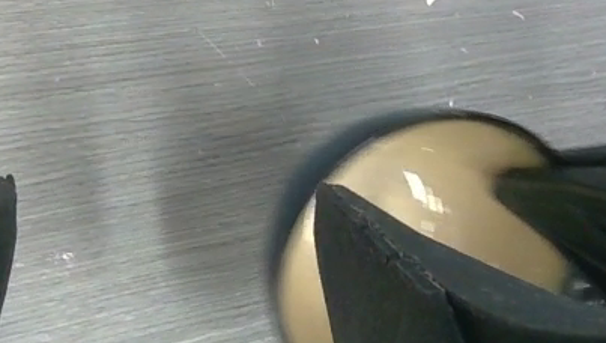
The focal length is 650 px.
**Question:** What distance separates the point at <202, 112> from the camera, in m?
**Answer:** ~0.326 m

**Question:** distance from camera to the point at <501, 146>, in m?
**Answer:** ~0.254 m

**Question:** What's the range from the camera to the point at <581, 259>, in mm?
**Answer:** ~255 mm

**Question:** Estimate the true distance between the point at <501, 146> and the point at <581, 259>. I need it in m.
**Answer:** ~0.047 m

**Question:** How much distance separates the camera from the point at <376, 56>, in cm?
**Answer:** ~37.6 cm

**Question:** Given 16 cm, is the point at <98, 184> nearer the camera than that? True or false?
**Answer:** false

